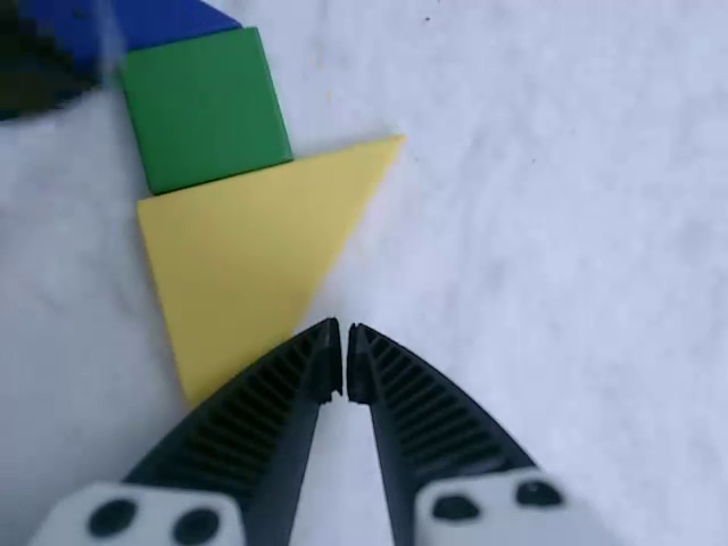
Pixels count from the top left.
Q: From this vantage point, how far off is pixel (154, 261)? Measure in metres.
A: The z-distance from the camera to pixel (154, 261) is 0.13 m.
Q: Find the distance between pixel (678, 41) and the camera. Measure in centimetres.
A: The distance from the camera to pixel (678, 41) is 15 cm.
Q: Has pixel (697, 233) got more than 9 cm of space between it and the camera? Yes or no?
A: yes
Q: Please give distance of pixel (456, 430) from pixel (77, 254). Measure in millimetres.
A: Measured point to point, pixel (456, 430) and pixel (77, 254) are 107 mm apart.
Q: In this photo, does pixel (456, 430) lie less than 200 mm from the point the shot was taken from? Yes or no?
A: yes
